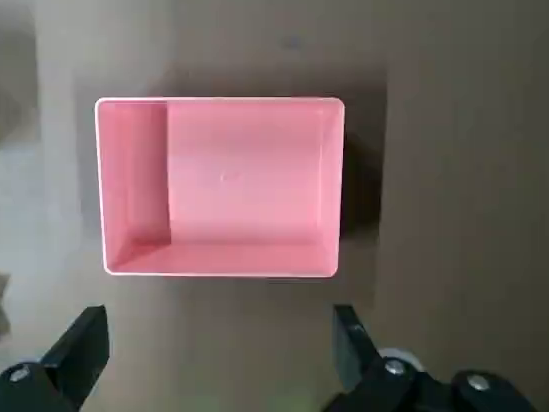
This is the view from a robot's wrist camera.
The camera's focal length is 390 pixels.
Operator: Confirm or deny: the pink box is wider than 20in. True or false?
Robot: false
Operator: At what distance from the camera does the pink box appear? Reply in plain English.
Robot: Looks like 23.9in.
